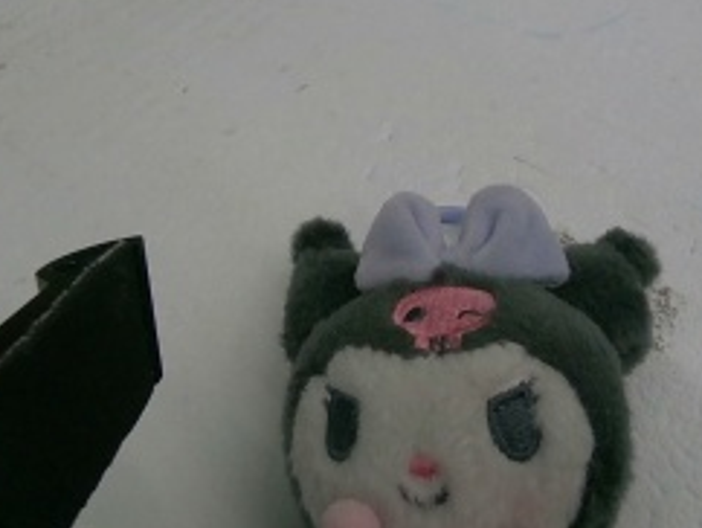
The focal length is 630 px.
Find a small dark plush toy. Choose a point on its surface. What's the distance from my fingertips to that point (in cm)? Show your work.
Where the fingertips would meet: at (434, 271), depth: about 11.2 cm
Small dark plush toy: at (468, 340), depth: about 10.5 cm
Forward = object depth - fingertip depth = 10.5 - 11.2 = -0.7 cm
Right of the fingertips: about 0.5 cm
Down from the fingertips: about 1.1 cm
Total distance = sqrt(forward^2 + right^2 + down^2) = sqrt((-0.7)^2 + 0.5^2 + 1.1^2) = 1.4 cm
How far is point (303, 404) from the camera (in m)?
0.110
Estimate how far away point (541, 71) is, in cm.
23.4
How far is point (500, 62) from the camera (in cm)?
23.9
